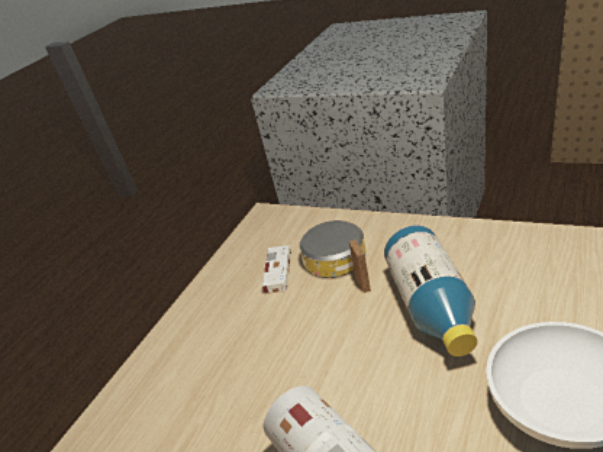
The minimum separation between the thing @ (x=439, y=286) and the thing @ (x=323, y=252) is 40 mm.
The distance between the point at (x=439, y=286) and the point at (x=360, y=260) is 112 mm.
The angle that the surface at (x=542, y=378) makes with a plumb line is 89 deg.
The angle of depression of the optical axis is 33 deg.
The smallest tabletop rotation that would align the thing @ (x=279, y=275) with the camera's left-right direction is 87 deg.
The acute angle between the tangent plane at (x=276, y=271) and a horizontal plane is 0 deg.
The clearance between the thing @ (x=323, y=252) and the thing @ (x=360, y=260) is 10 mm.
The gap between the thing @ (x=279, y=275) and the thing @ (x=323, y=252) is 19 mm.
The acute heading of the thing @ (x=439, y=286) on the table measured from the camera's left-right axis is 82 deg.
